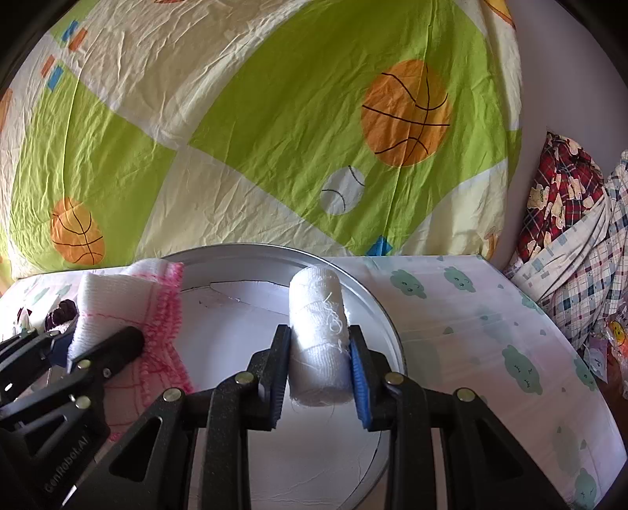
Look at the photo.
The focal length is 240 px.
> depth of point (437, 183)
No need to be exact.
312 mm
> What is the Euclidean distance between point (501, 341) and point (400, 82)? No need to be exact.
344 mm
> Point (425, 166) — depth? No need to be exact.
298 mm
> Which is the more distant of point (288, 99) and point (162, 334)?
Point (288, 99)
